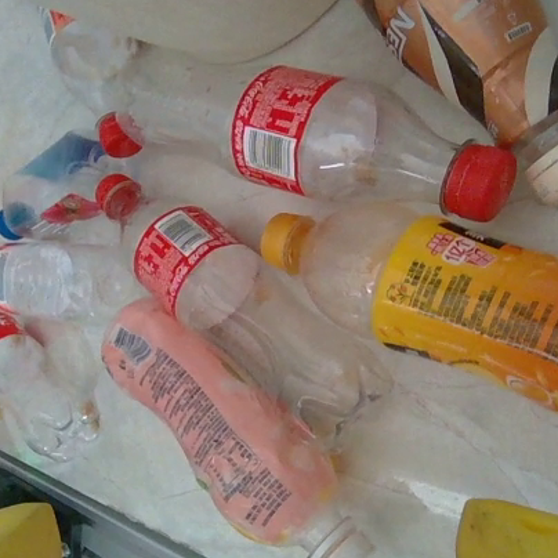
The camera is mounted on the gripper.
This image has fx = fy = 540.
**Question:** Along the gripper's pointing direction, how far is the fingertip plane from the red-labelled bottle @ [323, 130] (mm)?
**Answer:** 190 mm ahead.

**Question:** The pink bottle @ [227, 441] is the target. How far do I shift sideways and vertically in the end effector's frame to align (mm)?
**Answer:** It's 13 mm left and 111 mm down in the gripper's frame.

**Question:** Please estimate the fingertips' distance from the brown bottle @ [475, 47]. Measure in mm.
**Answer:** Something like 206 mm.

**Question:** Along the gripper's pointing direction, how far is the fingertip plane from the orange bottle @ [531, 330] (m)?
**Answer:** 0.104 m forward.

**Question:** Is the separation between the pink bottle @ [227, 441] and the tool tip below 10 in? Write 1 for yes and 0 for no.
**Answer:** 1

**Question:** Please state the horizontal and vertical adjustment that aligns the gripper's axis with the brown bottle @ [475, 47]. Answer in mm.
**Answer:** You'd move 87 mm right and 77 mm up.

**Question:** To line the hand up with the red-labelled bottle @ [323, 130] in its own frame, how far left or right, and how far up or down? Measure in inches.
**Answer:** It's 1.3 in right and 1.7 in up.

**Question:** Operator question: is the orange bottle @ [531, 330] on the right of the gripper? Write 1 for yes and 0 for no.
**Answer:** 1

